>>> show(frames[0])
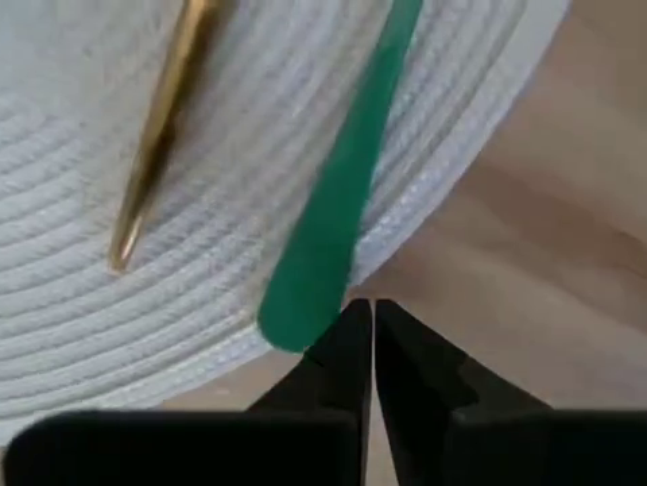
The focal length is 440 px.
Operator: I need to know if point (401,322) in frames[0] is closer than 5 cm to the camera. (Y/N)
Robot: N
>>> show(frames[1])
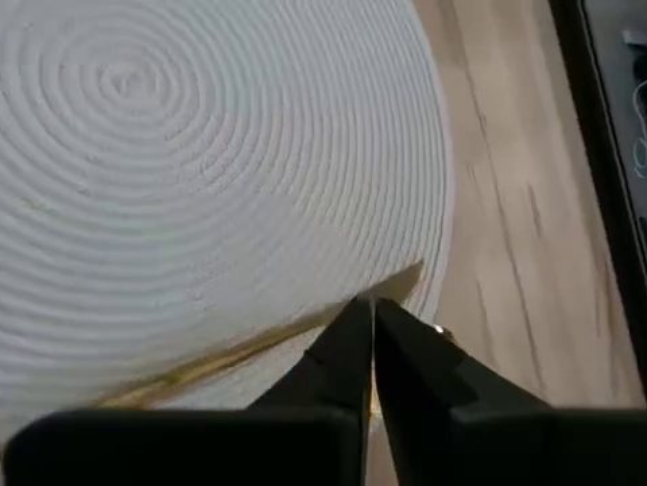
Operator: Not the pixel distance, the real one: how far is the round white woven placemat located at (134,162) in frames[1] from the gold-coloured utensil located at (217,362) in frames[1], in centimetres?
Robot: about 8.3 cm
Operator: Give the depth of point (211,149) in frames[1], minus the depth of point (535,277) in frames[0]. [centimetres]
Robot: 6.7 cm
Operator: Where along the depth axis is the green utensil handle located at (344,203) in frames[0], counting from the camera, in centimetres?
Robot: about 11.0 cm
